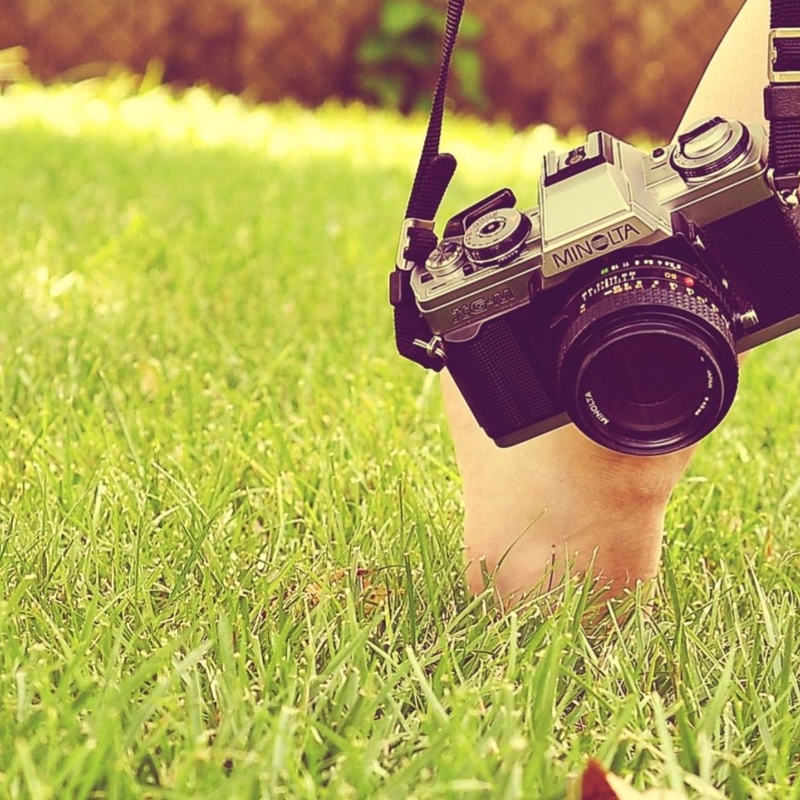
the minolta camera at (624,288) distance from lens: 33.0 inches
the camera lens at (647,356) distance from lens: 33.4 inches
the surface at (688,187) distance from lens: 33.5 inches
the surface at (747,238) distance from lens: 33.8 inches
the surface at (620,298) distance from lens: 32.9 inches
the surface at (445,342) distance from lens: 35.0 inches
